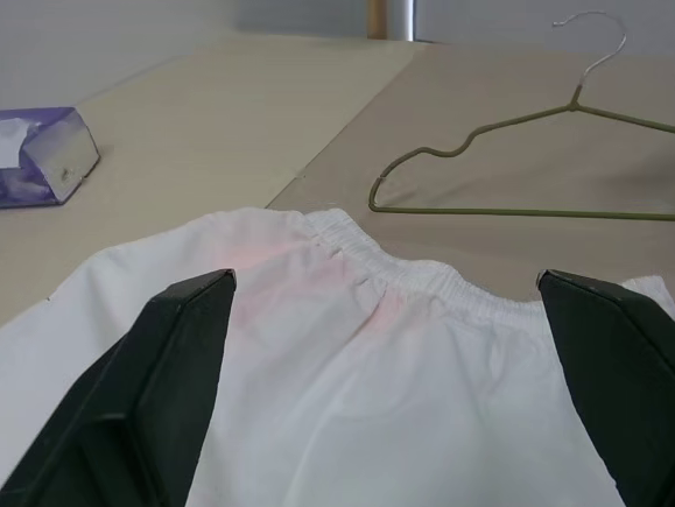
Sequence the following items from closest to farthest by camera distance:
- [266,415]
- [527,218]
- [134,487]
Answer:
[134,487] → [266,415] → [527,218]

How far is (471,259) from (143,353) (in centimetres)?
28.5

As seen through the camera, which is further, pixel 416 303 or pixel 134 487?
pixel 416 303

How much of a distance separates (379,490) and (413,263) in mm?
145

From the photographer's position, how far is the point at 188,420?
7.4 centimetres

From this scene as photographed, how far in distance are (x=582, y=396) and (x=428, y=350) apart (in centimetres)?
15.7

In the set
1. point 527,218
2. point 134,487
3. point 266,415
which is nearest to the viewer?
point 134,487

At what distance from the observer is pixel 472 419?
21.3 cm

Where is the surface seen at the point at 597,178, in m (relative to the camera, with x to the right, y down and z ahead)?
(0.222, -0.064, 0.390)

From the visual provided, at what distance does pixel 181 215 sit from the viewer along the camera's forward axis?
396mm

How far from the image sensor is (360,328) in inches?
10.05

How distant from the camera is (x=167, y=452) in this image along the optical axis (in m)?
0.068

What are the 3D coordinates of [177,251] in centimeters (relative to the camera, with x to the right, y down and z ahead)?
(-10.8, -0.2, 31.2)

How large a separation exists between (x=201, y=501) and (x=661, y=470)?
0.602 ft

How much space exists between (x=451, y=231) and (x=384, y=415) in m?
0.180

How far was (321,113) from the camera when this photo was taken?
1.773 ft

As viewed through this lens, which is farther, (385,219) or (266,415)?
(385,219)

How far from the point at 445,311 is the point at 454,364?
0.037m

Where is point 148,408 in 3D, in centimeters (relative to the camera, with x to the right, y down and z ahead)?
(-2.6, 2.1, 6.2)

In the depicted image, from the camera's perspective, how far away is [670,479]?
0.063m

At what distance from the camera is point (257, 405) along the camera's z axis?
0.224 metres

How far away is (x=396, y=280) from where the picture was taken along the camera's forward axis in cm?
28.7
